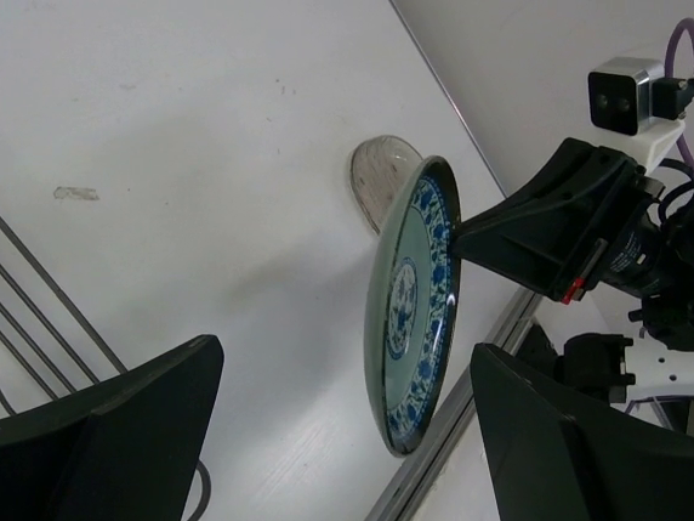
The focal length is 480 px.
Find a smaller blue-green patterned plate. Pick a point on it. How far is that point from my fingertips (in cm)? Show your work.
Where the fingertips would meet: at (343, 349), depth ≈ 14.9 cm
Smaller blue-green patterned plate: at (415, 273), depth ≈ 26.4 cm
Forward = object depth - fingertip depth = 26.4 - 14.9 = 11.5 cm
Right of the fingertips ≈ 3.5 cm
Down from the fingertips ≈ -2.9 cm
Straight-line distance = sqrt(forward^2 + right^2 + down^2) = sqrt(11.5^2 + 3.5^2 + (-2.9)^2) = 12.4 cm
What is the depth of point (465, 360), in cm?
61.6
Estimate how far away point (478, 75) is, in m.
0.762
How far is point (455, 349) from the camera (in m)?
0.608
